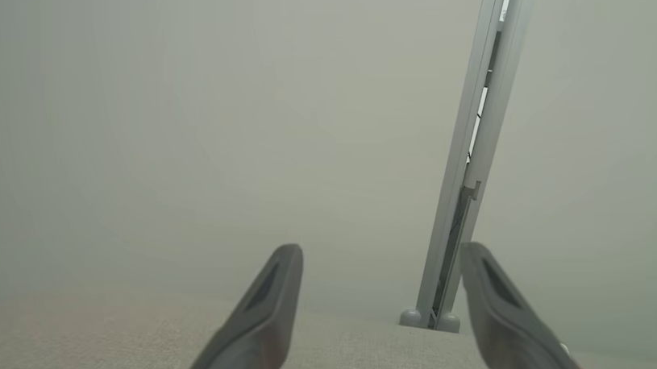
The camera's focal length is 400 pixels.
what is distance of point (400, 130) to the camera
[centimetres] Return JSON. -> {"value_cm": 65.9}
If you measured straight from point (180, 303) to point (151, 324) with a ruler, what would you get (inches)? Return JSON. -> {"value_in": 1.9}
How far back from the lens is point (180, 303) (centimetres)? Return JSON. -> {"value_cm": 45.1}
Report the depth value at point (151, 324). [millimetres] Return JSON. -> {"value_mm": 403}
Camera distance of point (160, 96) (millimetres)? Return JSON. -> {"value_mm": 718}
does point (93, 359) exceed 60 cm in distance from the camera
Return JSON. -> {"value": false}
